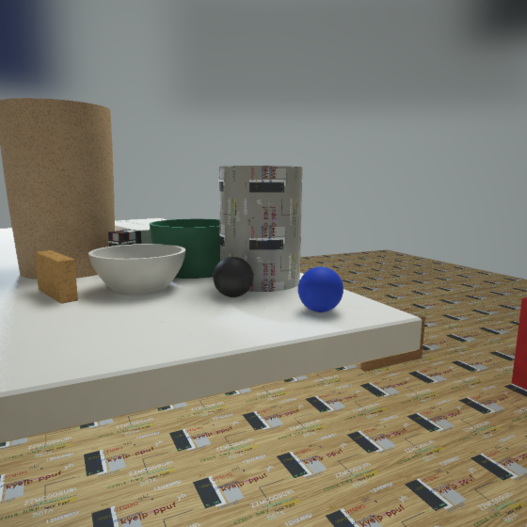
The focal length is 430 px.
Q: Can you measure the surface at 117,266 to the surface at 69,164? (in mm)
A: 152
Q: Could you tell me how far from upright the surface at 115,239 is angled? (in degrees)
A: 0
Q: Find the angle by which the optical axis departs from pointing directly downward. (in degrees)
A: 79
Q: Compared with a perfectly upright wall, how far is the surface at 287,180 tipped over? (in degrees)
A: 0
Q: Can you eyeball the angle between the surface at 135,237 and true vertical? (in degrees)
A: 0
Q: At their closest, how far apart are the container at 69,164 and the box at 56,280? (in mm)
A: 38
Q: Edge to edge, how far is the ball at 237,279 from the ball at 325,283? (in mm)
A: 53
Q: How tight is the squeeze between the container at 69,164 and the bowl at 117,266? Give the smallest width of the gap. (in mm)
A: 43
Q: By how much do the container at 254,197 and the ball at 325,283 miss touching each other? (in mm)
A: 58
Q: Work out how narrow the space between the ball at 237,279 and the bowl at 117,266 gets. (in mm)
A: 40
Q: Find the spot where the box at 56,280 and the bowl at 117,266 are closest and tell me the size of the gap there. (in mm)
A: 18
